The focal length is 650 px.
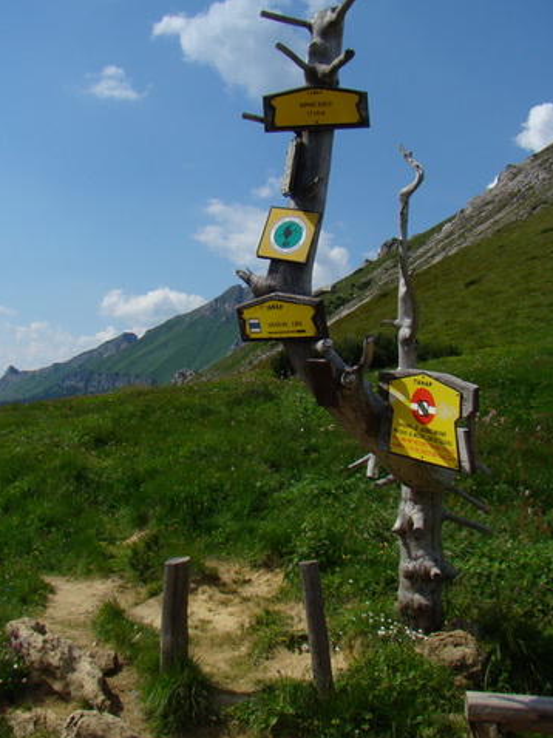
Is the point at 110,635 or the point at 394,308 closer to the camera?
the point at 110,635

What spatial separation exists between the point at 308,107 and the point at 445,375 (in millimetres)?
3902

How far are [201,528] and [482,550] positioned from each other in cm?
550

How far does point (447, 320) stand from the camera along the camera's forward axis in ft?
146

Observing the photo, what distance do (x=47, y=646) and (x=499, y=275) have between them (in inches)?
2029

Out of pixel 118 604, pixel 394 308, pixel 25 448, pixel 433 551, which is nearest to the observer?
pixel 433 551

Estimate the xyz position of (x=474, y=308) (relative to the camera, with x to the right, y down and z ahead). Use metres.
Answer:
(14.11, -4.41, 46.01)

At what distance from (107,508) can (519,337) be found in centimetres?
2682

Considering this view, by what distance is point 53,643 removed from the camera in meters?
8.84

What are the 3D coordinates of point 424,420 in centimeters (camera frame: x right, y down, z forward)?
(182, 62, 809)

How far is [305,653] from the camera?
31.3ft

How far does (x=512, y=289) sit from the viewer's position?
4762cm

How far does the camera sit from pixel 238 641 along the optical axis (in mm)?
10035

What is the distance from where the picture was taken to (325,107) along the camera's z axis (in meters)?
8.23

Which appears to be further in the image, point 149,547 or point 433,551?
point 149,547

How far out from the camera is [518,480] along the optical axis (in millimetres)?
14268

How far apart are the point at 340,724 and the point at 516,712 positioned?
1939 mm

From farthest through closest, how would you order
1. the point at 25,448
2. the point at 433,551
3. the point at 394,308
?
the point at 394,308, the point at 25,448, the point at 433,551

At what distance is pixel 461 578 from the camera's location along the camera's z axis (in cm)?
1041

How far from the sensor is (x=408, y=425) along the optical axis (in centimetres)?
823

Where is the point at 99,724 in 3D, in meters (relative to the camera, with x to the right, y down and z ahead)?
(-1.95, 3.90, 7.48)

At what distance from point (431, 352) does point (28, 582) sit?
2585cm
